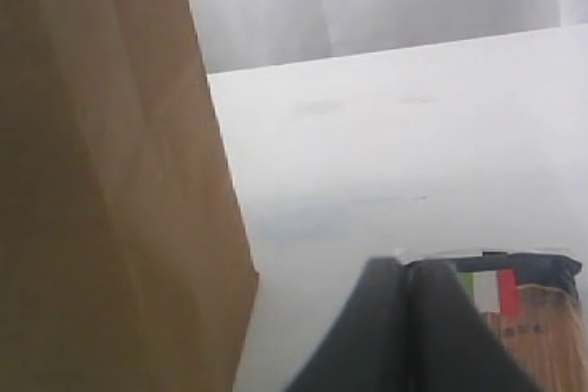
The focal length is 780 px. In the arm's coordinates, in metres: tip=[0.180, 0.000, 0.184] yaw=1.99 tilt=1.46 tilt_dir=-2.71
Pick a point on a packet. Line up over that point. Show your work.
Packet: pixel (553, 343)
Spot straight below the gripper: below the image
Offset right in the image ≈ 0.050 m
Offset up in the image ≈ 0.168 m
Image right, in the arm's axes = (cos(yaw), sin(yaw)) = (cos(1.99), sin(1.99)) = (-0.407, 0.913)
Image up, in the arm's axes = (-sin(yaw), cos(yaw)) = (-0.913, -0.407)
Move = offset right × image right + offset up × image up = 0.050 × (-0.407, 0.913) + 0.168 × (-0.913, -0.407) = (-0.174, -0.023) m
New position = tip + move = (0.180, 0.000) + (-0.174, -0.023) = (0.006, -0.023) m
Length of the move = √((-0.174)² + (-0.023)²) = 0.176 m
Lined up before the move (within 0.02 m)? 0.176 ≥ 0.02, so no
